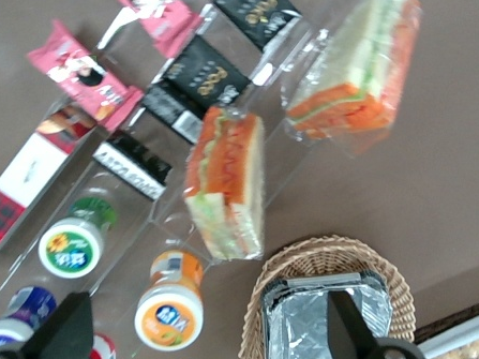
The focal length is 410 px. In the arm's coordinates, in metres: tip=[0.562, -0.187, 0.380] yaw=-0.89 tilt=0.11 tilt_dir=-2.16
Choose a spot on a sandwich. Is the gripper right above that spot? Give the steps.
Sandwich: at (228, 184)
Spot straight below the gripper: (219, 184)
Gap right in the picture ≈ 0.007 m
Gap up in the picture ≈ -0.001 m
Picture right, in the arm's axes = (cos(yaw), sin(yaw)) = (cos(-0.89), sin(-0.89)) = (0.629, -0.777)
Picture up, in the arm's axes = (-sin(yaw), cos(yaw)) = (0.777, 0.629)
Move = gap right × picture right + gap up × picture up = 0.007 × (0.629, -0.777) + (-0.001) × (0.777, 0.629) = (0.004, -0.006) m
Target = tip + move = (0.562, -0.187) + (0.004, -0.006) = (0.566, -0.193) m
Distance to move = √(0.004² + (-0.006)²) = 0.007 m
Lined up (within 0.02 m)? 0.007 < 0.02, so yes
